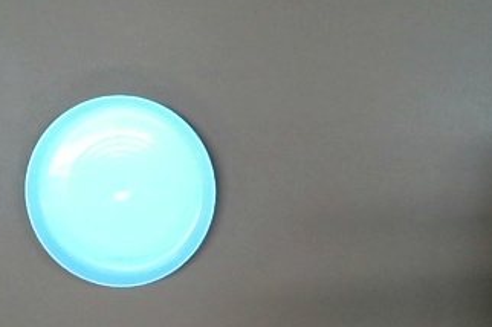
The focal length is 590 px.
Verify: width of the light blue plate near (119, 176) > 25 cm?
no
